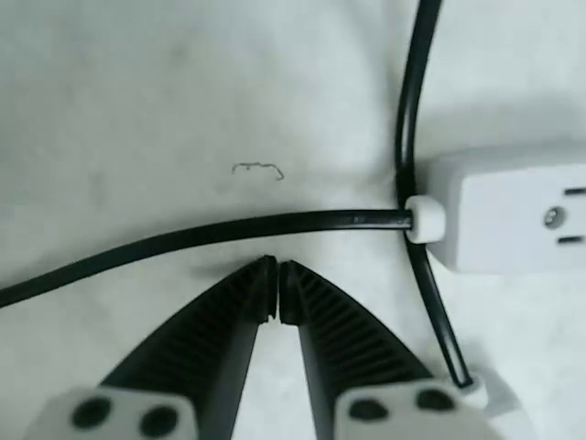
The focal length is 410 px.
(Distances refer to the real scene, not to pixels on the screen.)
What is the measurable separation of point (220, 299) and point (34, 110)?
67mm

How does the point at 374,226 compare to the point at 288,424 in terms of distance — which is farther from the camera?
the point at 288,424

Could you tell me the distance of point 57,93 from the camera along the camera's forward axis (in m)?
0.104

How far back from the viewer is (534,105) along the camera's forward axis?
0.370ft

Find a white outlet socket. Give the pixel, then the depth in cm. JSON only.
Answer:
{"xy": [513, 221], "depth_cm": 10.0}

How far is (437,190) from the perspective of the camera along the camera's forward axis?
10.5 centimetres

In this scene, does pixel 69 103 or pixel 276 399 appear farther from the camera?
pixel 276 399

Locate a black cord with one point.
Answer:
[230, 234]

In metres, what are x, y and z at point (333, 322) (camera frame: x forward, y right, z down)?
(0.099, 0.011, 0.026)

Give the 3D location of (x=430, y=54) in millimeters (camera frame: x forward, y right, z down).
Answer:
(107, 37, -41)

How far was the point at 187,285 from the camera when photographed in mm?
123

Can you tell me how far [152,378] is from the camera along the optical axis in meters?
0.083

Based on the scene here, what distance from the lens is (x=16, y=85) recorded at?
0.103m

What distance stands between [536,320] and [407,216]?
67 millimetres

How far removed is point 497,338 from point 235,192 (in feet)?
0.320

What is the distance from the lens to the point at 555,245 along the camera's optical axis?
0.339 feet

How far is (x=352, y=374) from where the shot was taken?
84 millimetres
